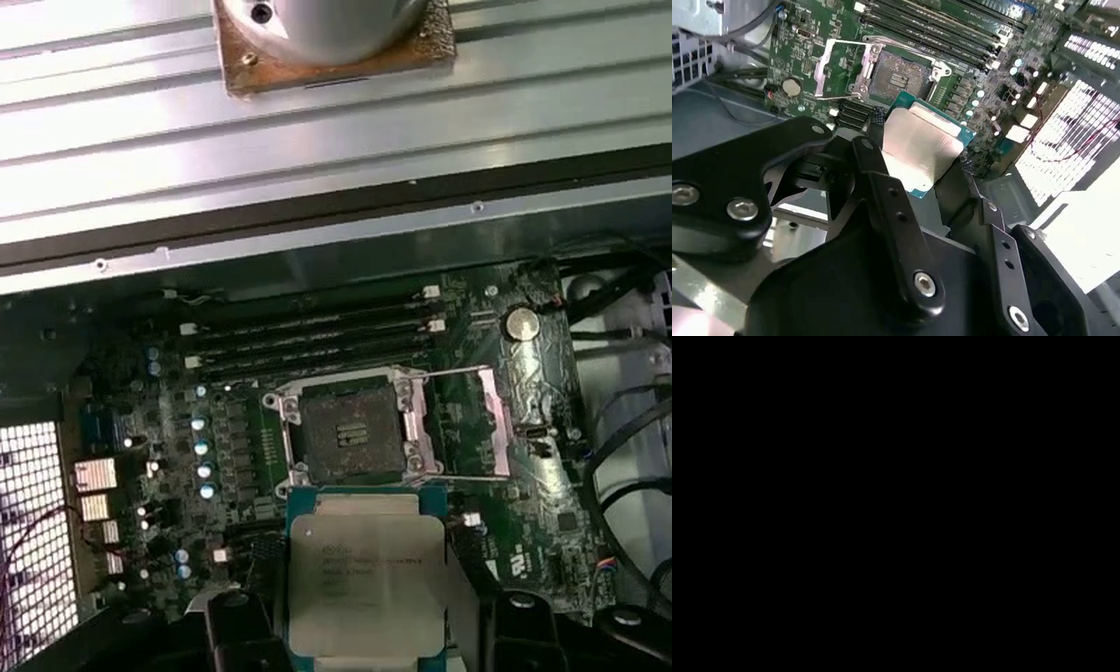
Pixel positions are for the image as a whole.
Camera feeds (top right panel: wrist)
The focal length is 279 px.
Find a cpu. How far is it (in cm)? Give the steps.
Pixel: (927, 136)
Edge pixels: (884, 125), (949, 167)
Size in the image = √((949 - 884)² + (167 - 125)²) = 77 px
Physical size ≈ 4.3 cm
Depth = focal length · physical size / size in the image = 279 · 4.3 / 77 = 15.6 cm
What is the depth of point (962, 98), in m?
0.326
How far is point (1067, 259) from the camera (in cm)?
26.9
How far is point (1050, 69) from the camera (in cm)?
30.3
